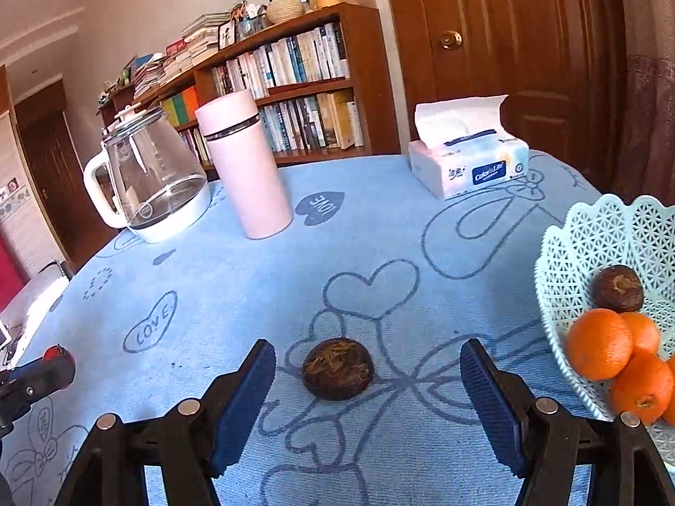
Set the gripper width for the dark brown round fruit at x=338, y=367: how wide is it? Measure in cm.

4.1

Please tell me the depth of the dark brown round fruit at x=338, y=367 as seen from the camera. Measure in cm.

17.2

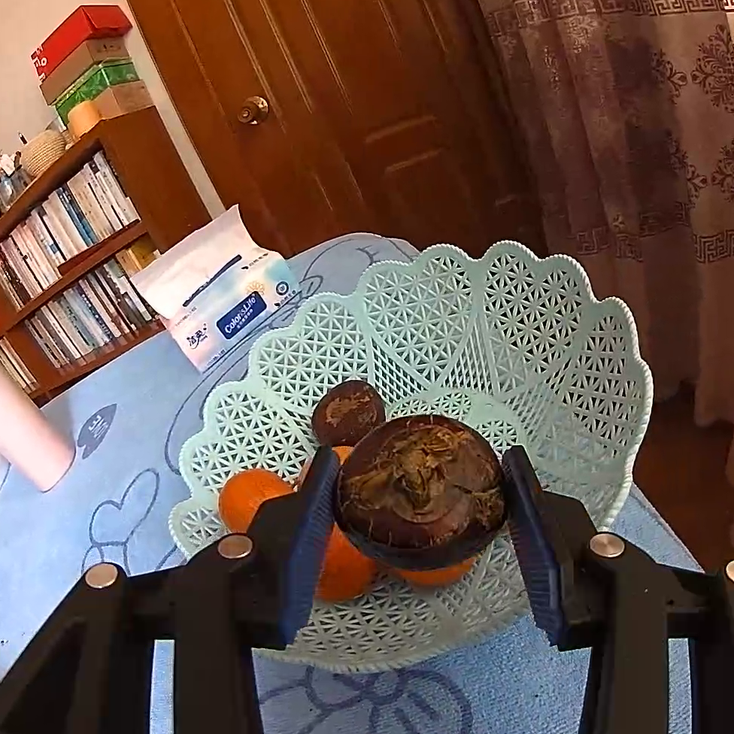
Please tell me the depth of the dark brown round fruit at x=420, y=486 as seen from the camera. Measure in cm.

10.0

